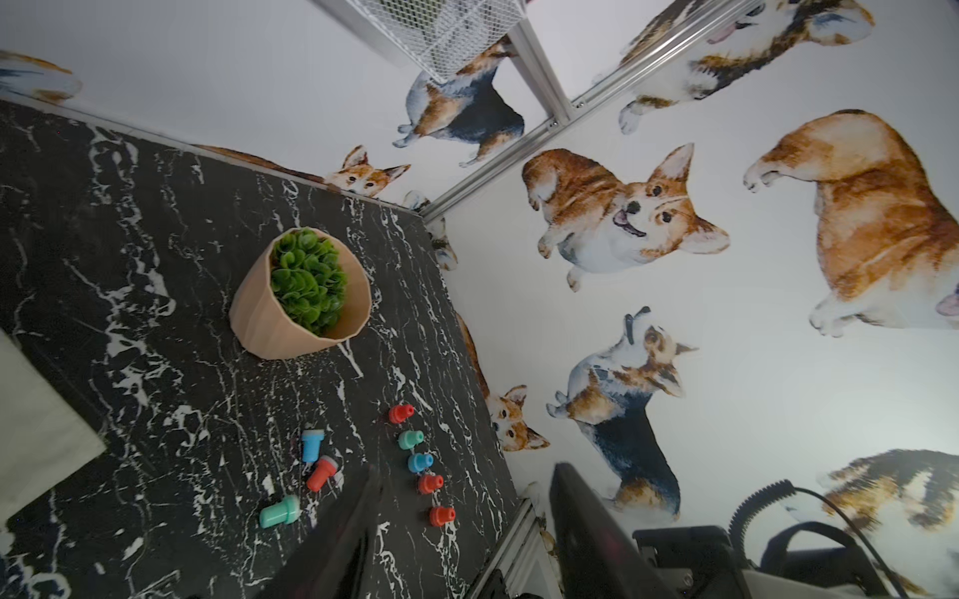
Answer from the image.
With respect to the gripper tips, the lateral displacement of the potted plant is 186 millimetres left.
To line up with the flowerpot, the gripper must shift left.
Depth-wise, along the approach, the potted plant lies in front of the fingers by 266 millimetres.
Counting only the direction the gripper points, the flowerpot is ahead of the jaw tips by 246 millimetres.
